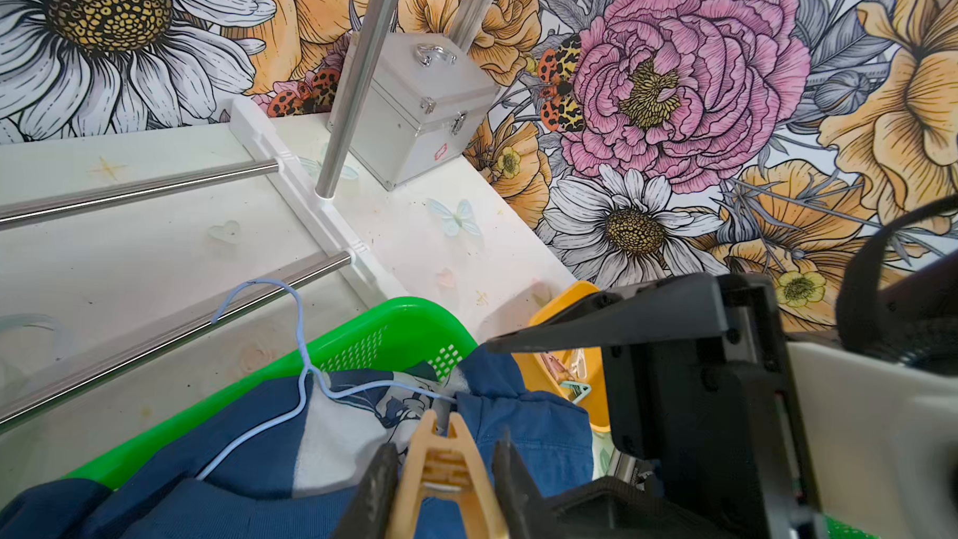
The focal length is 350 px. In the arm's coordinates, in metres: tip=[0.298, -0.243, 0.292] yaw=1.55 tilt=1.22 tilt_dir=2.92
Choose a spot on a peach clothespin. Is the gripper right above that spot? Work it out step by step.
Peach clothespin: at (446, 482)
Going straight down, the gripper lands at: (450, 464)
Error right in the image ≈ -0.003 m
Error up in the image ≈ -0.005 m
Image right, in the arm's axes = (cos(yaw), sin(yaw)) = (cos(1.55), sin(1.55)) = (0.021, 1.000)
Image up, in the arm's axes = (-sin(yaw), cos(yaw)) = (-1.000, 0.021)
Move = error right × image right + error up × image up = -0.003 × (0.021, 1.000) + (-0.005) × (-1.000, 0.021) = (0.005, -0.003) m
New position = tip + move = (0.298, -0.243) + (0.005, -0.003) = (0.303, -0.246) m
Length of the move = √(0.005² + (-0.003)²) = 0.006 m
Lined up (within 0.02 m)? 0.006 < 0.02, so yes
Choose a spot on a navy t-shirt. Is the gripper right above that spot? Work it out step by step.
Navy t-shirt: at (184, 538)
Going straight down, the gripper lands at: (450, 464)
Error right in the image ≈ -0.064 m
Error up in the image ≈ -0.007 m
Image right, in the arm's axes = (cos(yaw), sin(yaw)) = (cos(1.55), sin(1.55)) = (0.021, 1.000)
Image up, in the arm's axes = (-sin(yaw), cos(yaw)) = (-1.000, 0.021)
Move = error right × image right + error up × image up = -0.064 × (0.021, 1.000) + (-0.007) × (-1.000, 0.021) = (0.006, -0.064) m
New position = tip + move = (0.298, -0.243) + (0.006, -0.064) = (0.304, -0.307) m
Length of the move = √(0.006² + (-0.064)²) = 0.064 m
Lined up (within 0.02 m)? 0.064 ≥ 0.02, so no
